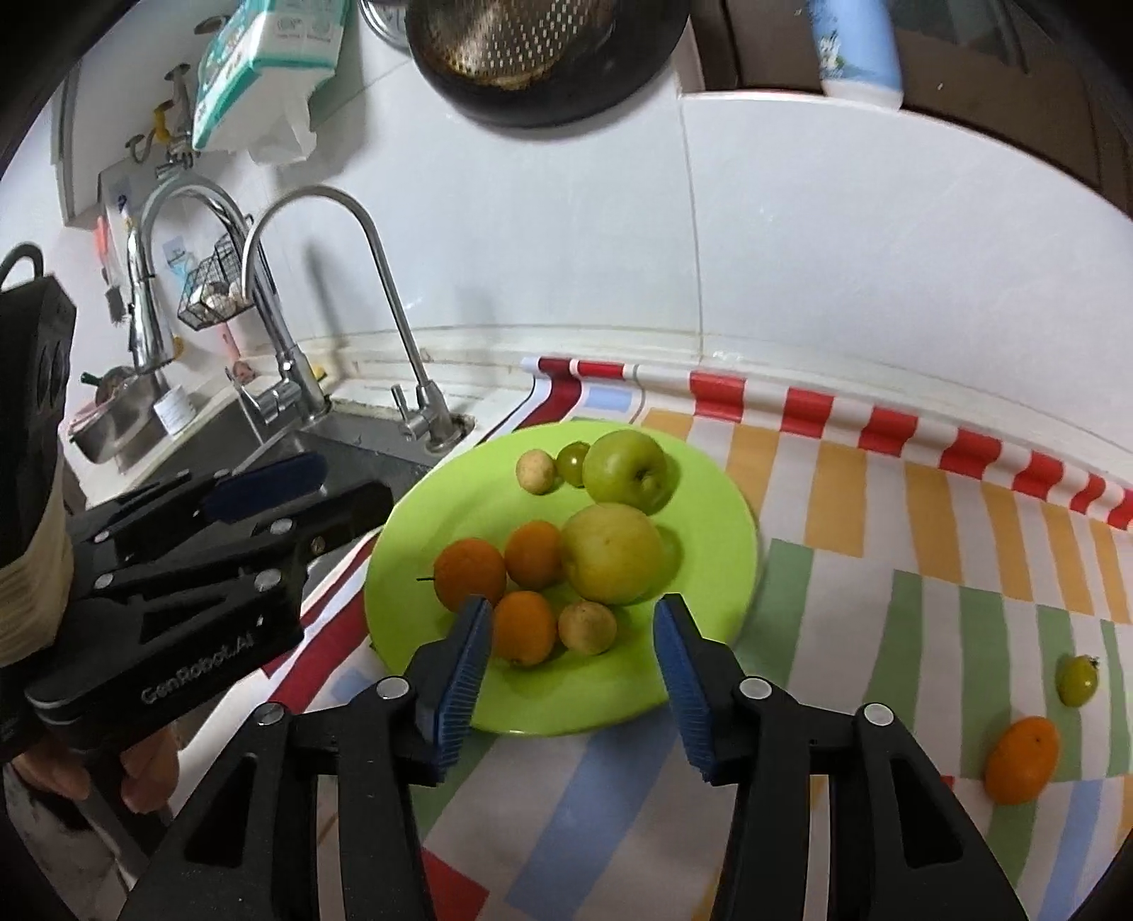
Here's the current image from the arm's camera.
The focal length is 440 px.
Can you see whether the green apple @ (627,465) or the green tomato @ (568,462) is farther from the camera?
green tomato

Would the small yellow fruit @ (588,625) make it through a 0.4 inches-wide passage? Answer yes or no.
no

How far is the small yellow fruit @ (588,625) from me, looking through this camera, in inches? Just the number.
7.2

